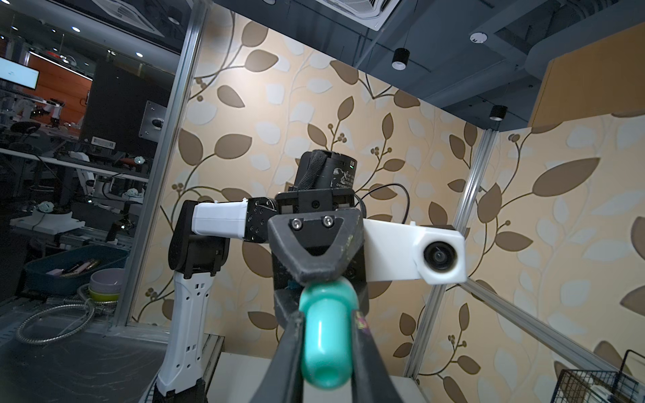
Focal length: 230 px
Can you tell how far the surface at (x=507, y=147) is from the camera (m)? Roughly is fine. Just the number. 0.84
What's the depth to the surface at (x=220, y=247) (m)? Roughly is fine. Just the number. 0.46
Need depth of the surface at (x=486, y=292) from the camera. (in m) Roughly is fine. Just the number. 0.76
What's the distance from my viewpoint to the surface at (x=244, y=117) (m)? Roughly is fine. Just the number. 0.77
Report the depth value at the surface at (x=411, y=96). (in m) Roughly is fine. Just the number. 0.87
